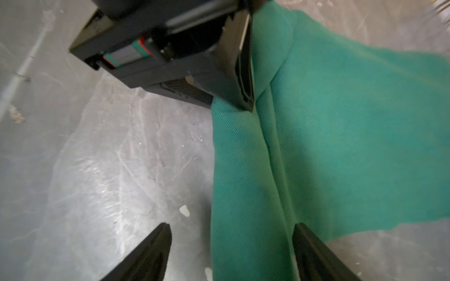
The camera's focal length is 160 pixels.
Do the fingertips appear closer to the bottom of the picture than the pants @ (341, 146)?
Yes.
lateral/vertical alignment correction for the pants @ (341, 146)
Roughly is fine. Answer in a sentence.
Translate 12 centimeters right and 1 centimeter up.
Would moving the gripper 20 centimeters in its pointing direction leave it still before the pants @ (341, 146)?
no
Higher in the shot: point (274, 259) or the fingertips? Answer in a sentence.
The fingertips are higher in the shot.
